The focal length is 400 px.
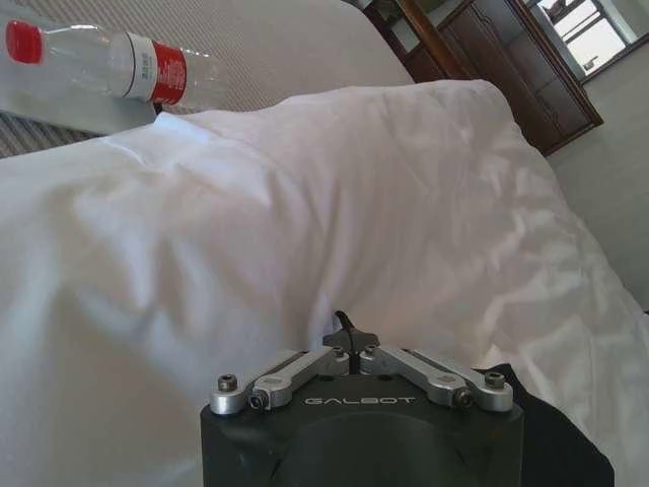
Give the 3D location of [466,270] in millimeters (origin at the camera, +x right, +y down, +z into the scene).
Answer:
(156, 23, 441)

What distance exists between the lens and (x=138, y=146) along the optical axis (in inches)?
7.72

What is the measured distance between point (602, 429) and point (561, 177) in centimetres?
307.5

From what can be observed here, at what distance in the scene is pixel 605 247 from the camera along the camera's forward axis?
3.092 meters

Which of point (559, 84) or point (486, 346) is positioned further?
point (559, 84)

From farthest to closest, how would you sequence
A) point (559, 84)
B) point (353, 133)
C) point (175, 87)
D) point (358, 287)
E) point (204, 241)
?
point (559, 84)
point (175, 87)
point (353, 133)
point (358, 287)
point (204, 241)

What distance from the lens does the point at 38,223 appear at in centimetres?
12.3

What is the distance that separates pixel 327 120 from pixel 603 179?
133.68 inches

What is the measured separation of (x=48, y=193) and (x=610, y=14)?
3.455 meters

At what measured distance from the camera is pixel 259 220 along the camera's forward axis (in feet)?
0.594

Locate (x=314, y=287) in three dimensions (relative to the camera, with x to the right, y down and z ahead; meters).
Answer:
(-0.005, 0.019, 0.201)

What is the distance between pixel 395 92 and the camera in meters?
0.472

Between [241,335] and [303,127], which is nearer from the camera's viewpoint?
[241,335]

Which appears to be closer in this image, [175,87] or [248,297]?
[248,297]

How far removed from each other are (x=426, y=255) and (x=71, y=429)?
300mm

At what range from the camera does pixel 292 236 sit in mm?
195

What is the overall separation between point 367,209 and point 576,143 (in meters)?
3.324

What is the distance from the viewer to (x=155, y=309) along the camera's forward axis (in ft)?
0.454

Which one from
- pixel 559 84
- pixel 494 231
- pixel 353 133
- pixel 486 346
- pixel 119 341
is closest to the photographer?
pixel 119 341

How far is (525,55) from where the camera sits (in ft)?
8.149

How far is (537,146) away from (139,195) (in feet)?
9.747

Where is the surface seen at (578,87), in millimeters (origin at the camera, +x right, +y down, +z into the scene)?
(1551, -992, 2432)

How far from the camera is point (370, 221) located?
27.4 centimetres
